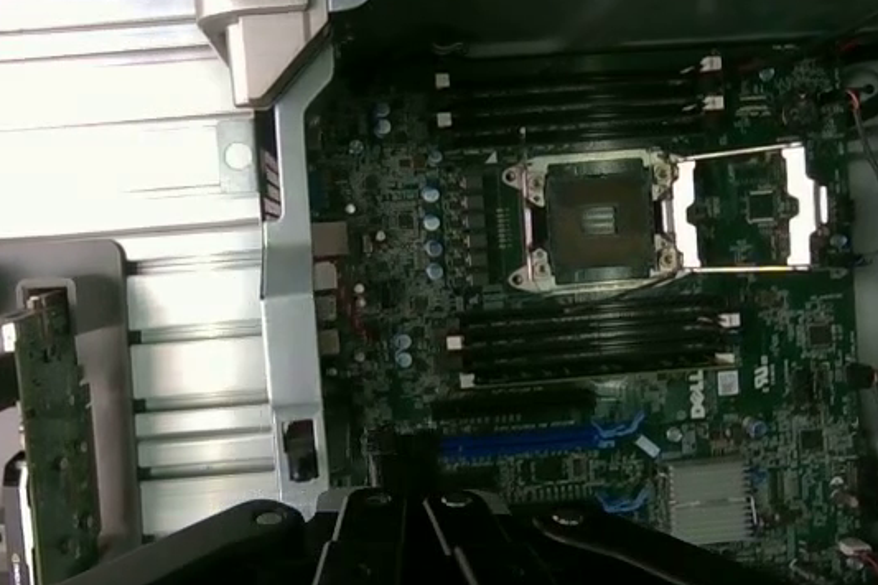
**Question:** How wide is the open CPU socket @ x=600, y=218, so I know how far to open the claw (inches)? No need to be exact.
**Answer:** 3 inches

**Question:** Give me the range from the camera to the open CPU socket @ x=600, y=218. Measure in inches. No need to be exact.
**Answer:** 14 inches

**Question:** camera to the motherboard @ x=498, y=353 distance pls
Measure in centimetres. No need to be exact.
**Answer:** 35 centimetres

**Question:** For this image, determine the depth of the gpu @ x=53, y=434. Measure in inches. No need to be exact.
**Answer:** 12 inches

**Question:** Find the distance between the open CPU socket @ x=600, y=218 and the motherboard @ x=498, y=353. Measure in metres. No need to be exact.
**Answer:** 0.09 metres

